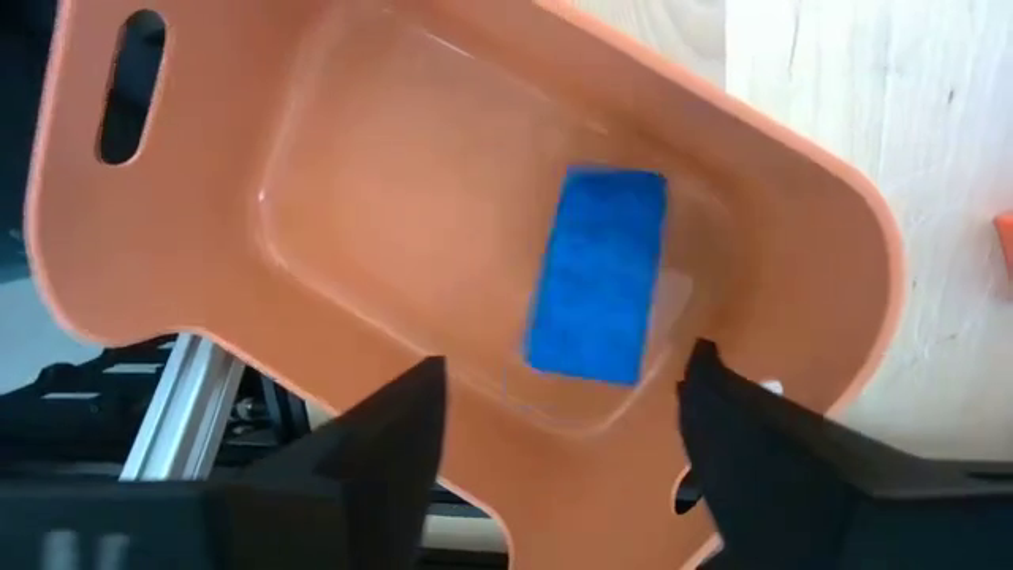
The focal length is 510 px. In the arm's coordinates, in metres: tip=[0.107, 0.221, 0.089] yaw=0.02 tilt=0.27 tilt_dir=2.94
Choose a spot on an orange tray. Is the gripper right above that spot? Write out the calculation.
Orange tray: pixel (314, 228)
Spot straight below the gripper: (592, 288)
Offset right in the picture ≈ -0.121 m
Offset up in the picture ≈ 0.010 m
Picture right, in the arm's axes = (cos(yaw), sin(yaw)) = (cos(0.02), sin(0.02)) = (1.000, 0.020)
Picture up, in the arm's axes = (-sin(yaw), cos(yaw)) = (-0.020, 1.000)
Move = offset right × picture right + offset up × picture up = -0.121 × (1.000, 0.020) + 0.010 × (-0.020, 1.000) = (-0.121, 0.008) m
Target = tip + move = (0.107, 0.221) + (-0.121, 0.008) = (-0.014, 0.229) m
Length of the move = √((-0.121)² + 0.008²) = 0.121 m
Lined up (within 0.02 m)? 0.121 ≥ 0.02, so no
